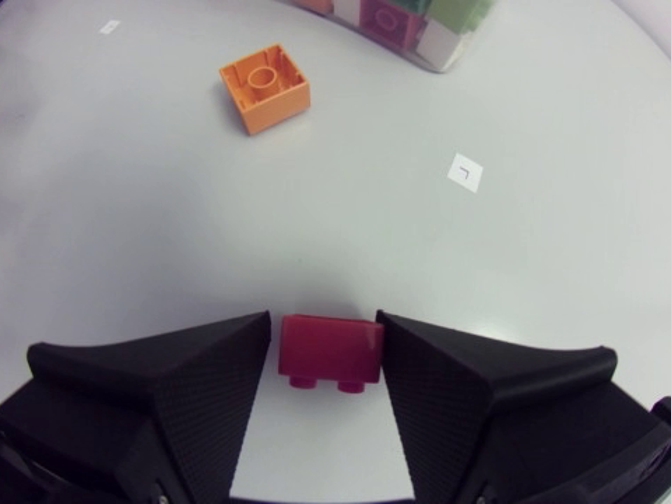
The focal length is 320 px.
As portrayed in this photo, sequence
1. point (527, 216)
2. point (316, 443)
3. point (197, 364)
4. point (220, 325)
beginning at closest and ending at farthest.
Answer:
point (197, 364) < point (220, 325) < point (316, 443) < point (527, 216)

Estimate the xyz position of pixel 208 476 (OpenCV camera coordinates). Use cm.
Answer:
(-3.2, 6.0, 6.3)

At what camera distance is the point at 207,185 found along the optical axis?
0.135 metres

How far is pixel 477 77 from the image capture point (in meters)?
0.152

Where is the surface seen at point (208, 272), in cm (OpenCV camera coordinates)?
(-5.4, 0.9, 12.8)

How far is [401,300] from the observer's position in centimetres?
12.9

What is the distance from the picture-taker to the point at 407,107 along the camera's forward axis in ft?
0.477

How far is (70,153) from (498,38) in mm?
289

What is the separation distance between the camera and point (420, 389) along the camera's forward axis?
0.081 m

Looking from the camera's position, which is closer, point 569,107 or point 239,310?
point 239,310

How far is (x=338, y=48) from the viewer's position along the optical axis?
0.152 metres

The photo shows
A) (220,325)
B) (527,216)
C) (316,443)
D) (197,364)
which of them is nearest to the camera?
(197,364)

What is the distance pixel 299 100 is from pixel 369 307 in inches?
3.68

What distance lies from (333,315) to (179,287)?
0.068m

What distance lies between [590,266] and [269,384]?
17.4cm

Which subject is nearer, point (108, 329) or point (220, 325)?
point (220, 325)

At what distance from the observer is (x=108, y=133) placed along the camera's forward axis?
13.9cm

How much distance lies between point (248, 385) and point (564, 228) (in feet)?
0.545

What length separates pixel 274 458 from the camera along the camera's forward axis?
0.377ft

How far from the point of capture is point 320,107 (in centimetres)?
14.4

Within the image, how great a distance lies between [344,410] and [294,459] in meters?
0.032

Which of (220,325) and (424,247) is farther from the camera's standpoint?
(424,247)

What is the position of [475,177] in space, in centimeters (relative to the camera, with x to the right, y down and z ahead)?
(6.8, -3.5, 14.0)
